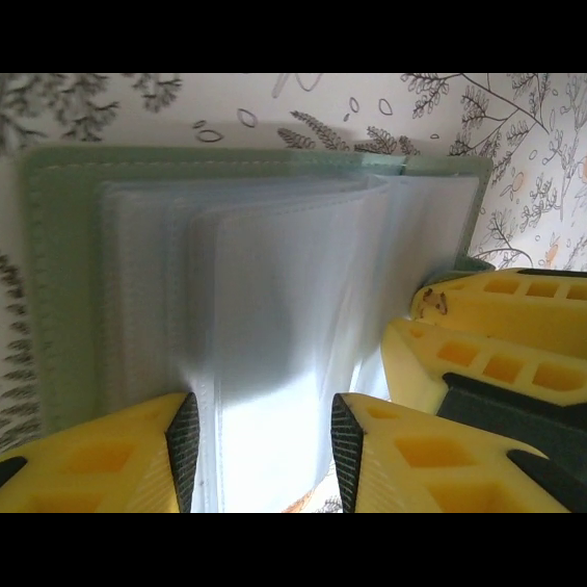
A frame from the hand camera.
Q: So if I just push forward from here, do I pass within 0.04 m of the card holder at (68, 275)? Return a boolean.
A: False
